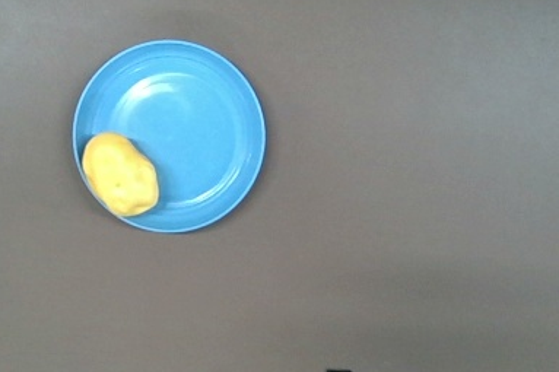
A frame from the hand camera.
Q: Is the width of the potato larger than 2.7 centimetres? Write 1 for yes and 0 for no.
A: 1
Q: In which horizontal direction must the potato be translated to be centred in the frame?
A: right
